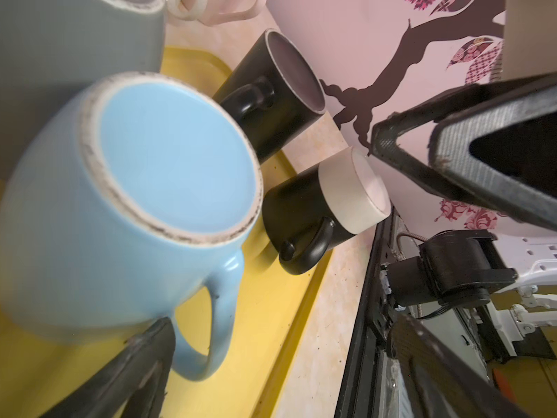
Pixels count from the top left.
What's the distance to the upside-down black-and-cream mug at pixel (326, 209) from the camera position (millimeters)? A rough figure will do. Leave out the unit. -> 201
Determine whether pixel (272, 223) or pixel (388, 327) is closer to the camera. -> pixel (272, 223)
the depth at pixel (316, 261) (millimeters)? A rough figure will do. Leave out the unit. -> 190
